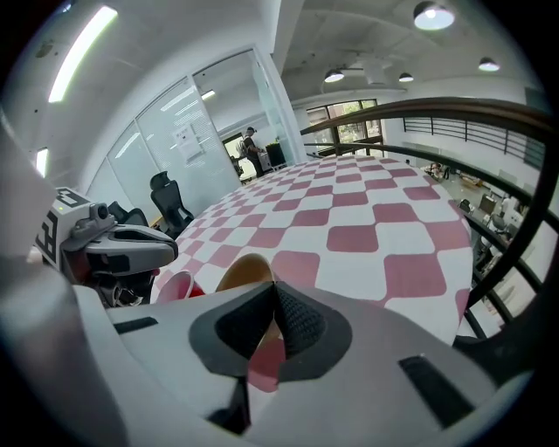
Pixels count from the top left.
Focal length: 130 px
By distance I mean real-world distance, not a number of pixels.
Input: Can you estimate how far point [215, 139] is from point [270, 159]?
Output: Estimated: 166.4 centimeters.
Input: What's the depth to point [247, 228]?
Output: Estimated at 37.5 centimeters.
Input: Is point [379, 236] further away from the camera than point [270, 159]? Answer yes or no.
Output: No.
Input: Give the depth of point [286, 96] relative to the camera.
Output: Somewhere near 134.5 centimeters.
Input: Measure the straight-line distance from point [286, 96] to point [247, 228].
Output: Looks like 189.6 centimeters.
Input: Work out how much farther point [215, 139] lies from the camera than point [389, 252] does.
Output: Something like 144.2 centimeters.
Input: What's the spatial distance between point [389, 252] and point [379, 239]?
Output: It's about 3.0 centimeters.
